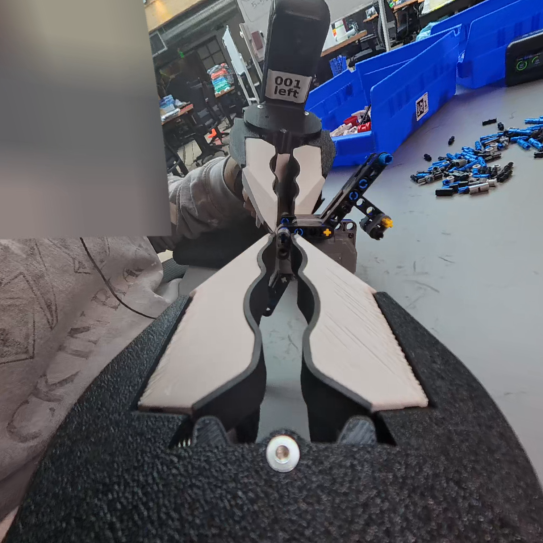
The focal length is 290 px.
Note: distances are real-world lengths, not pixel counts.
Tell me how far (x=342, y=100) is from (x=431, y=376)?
2.195 feet

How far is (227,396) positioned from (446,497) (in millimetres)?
44

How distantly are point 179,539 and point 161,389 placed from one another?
1.17 inches

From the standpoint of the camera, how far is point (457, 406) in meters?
0.06

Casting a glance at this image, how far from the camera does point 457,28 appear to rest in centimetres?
46.0

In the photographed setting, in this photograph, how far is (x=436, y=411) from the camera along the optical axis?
6.1 centimetres

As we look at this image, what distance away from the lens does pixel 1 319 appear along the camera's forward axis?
215 mm

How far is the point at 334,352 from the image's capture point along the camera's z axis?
75 mm

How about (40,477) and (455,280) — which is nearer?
(40,477)

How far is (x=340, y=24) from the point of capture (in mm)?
2337

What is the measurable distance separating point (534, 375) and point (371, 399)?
5.69 inches

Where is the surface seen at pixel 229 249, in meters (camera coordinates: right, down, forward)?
(-0.051, -0.028, 0.373)

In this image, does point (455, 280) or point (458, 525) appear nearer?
point (458, 525)

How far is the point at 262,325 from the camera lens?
26.6 cm

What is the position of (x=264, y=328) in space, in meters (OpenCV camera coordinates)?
(-0.004, 0.050, 0.261)

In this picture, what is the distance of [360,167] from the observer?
0.531 feet

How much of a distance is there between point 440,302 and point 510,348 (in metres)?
0.05

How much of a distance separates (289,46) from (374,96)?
0.607 feet

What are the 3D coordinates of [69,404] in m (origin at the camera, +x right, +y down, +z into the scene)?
(-0.155, 0.103, 0.239)

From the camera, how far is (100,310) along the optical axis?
293 mm
